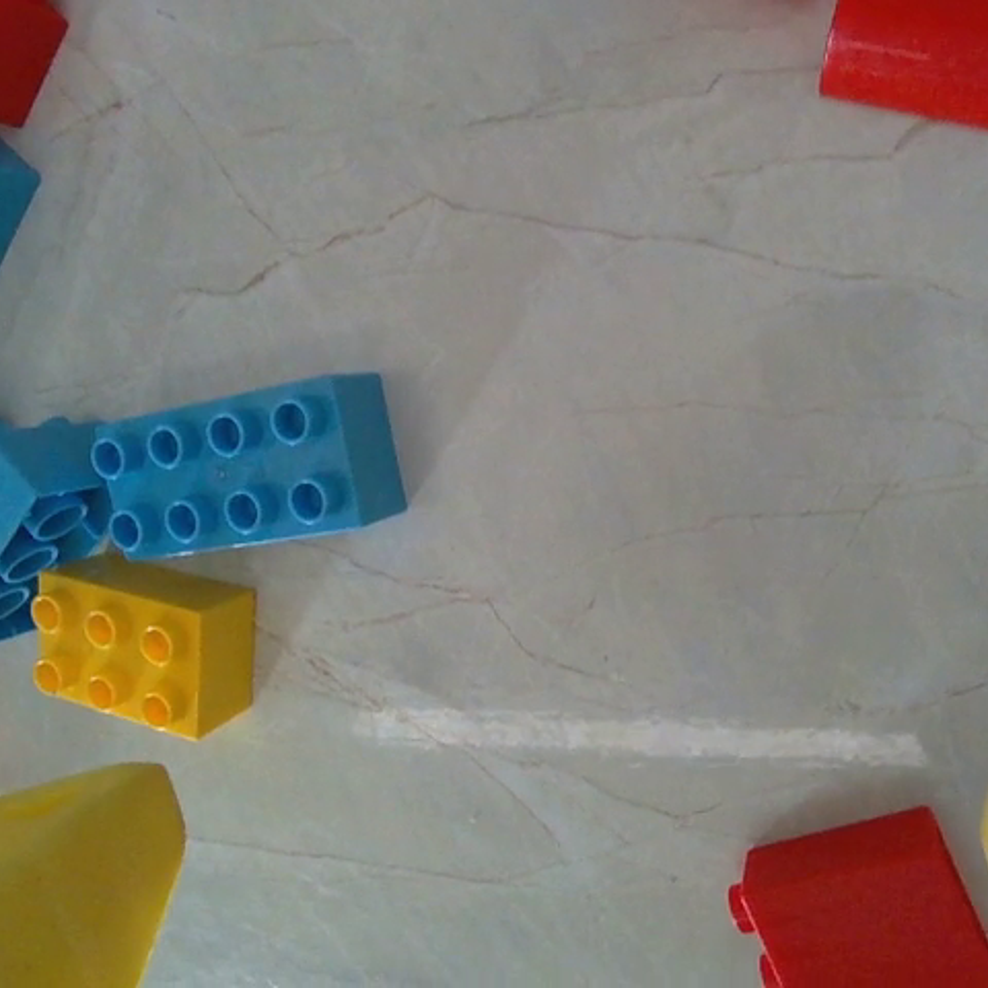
The sideways direction that takes the gripper away from the yellow brick at [149, 647] is right.
The blue brick at [295, 462] is, relative to the gripper in this image, on the left.
For the red lego at [861, 904] to get to the blue brick at [295, 462], it must be dragged across the image to the left.
Gripper direction (vertical, image) to get away from the red lego at [861, 904]: up.
The yellow brick at [149, 647] is the target; the vertical direction the red lego at [861, 904] needs to travel in the image is up.
The yellow brick at [149, 647] is the target; the vertical direction the blue brick at [295, 462] needs to travel in the image is down.
